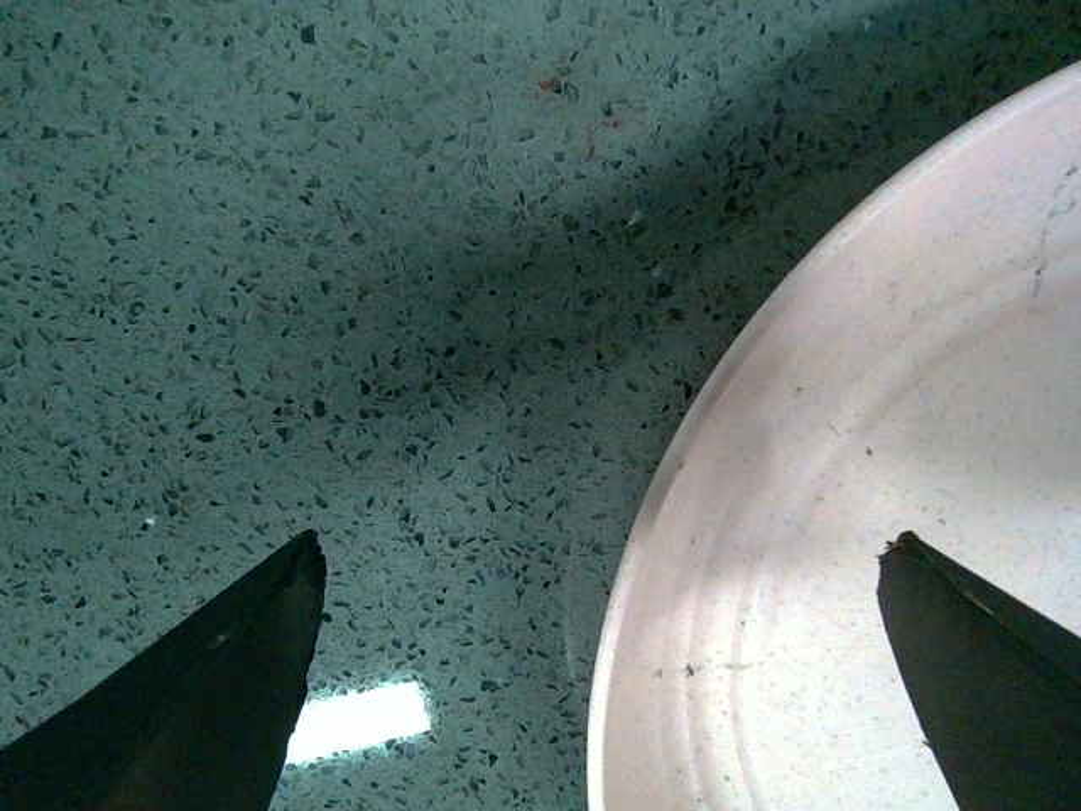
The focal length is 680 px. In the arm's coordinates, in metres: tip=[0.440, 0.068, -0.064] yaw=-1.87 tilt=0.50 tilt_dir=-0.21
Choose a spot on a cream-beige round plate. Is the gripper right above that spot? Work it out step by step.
Cream-beige round plate: at (899, 392)
Where the gripper would land: (591, 523)
Offset right in the image ~ 0.056 m
Offset up in the image ~ 0.026 m
Image right, in the arm's axes = (cos(yaw), sin(yaw)) = (cos(-1.87), sin(-1.87)) = (-0.295, -0.956)
Image up, in the arm's axes = (-sin(yaw), cos(yaw)) = (0.956, -0.295)
Move = offset right * image right + offset up * image up = 0.056 * (-0.295, -0.956) + 0.026 * (0.956, -0.295) = (0.008, -0.061) m
Goal = tip + move = (0.440, 0.068) + (0.008, -0.061) = (0.448, 0.007) m
Length of the move = sqrt(0.008**2 + (-0.061)**2) = 0.062 m
Lined up (within 0.02 m)? 0.062 >= 0.02, so no
